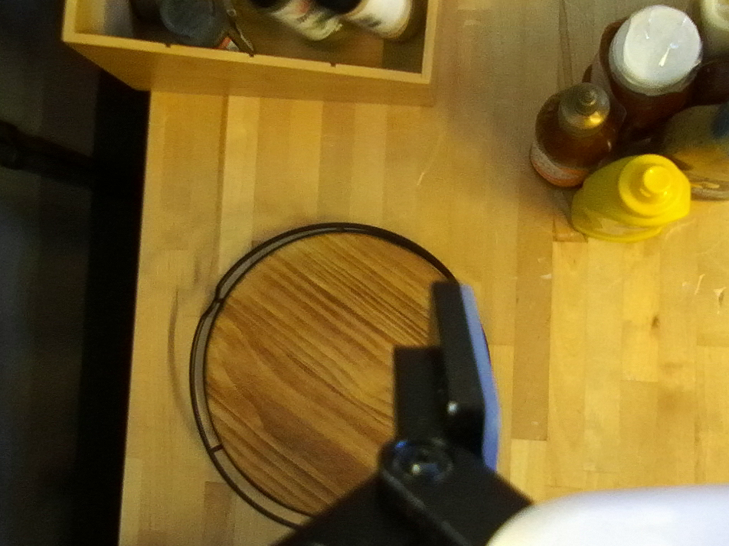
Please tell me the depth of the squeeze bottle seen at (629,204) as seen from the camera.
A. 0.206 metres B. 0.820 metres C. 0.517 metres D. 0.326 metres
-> C
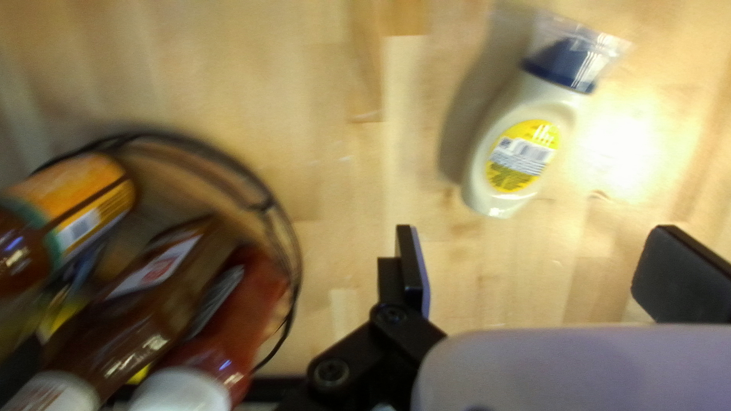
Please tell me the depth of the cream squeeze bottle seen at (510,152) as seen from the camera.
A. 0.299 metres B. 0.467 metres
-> A
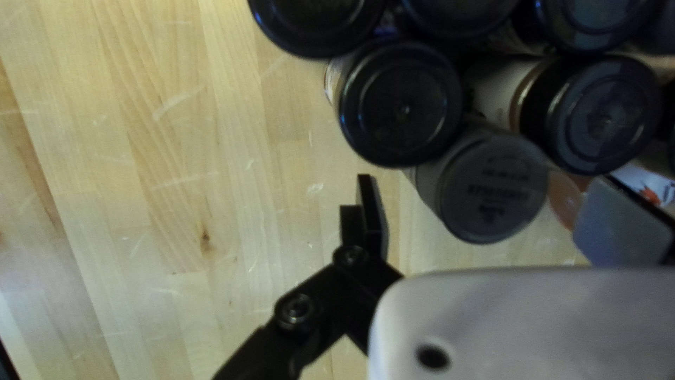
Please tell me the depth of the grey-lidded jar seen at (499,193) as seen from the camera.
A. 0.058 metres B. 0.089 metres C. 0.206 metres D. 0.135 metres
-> D
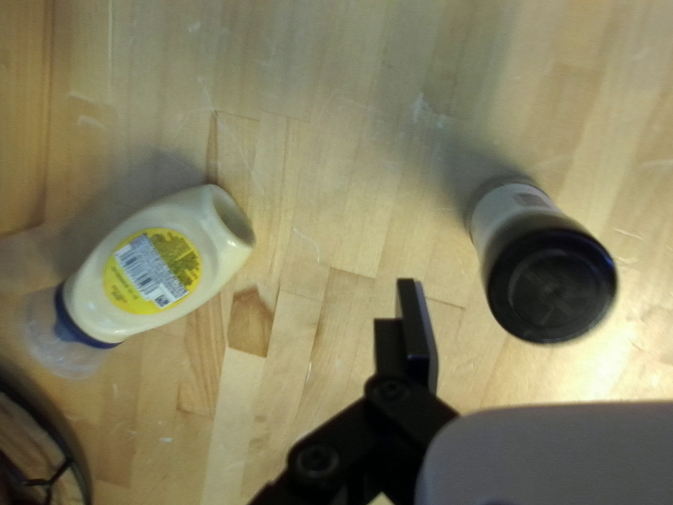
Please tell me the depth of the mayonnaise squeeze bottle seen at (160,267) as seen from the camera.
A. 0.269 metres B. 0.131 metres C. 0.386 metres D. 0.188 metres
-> A
